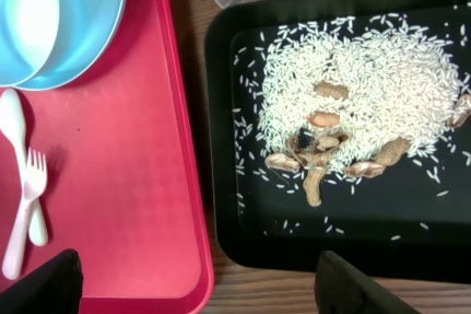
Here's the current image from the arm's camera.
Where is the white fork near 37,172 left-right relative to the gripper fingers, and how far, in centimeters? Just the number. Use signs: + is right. -15.4
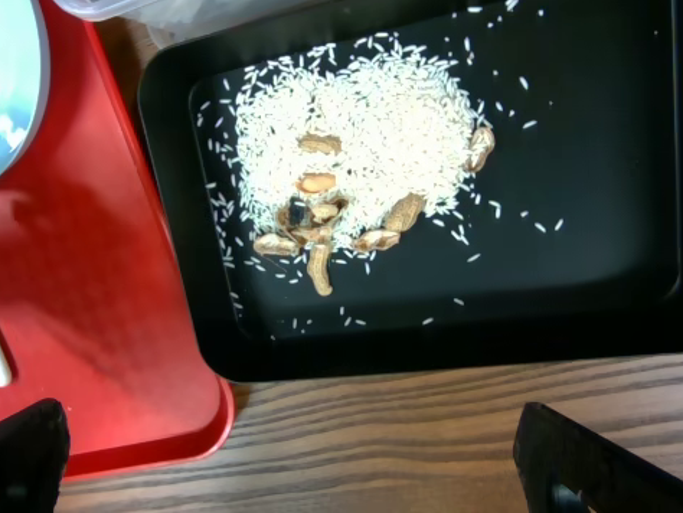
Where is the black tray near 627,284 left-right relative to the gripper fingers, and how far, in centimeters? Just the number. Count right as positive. +17.7
